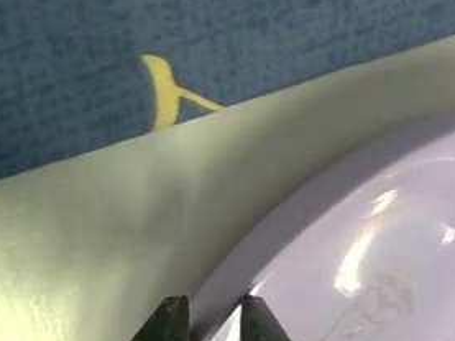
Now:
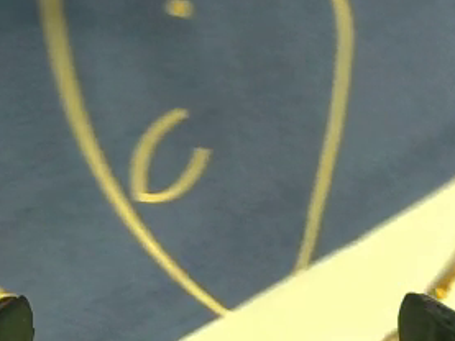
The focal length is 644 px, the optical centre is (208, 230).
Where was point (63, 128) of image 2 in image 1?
out of view
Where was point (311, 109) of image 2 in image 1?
out of view
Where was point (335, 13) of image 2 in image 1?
out of view
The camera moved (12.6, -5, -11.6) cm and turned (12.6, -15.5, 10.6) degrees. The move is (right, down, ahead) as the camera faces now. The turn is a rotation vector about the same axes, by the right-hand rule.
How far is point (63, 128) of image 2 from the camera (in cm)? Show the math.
Match in image 1: out of view, so can't triangulate
Depth by eye ~ 23.6 cm
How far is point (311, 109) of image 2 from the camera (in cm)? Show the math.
Match in image 1: out of view, so can't triangulate
Depth by eye ~ 26.9 cm
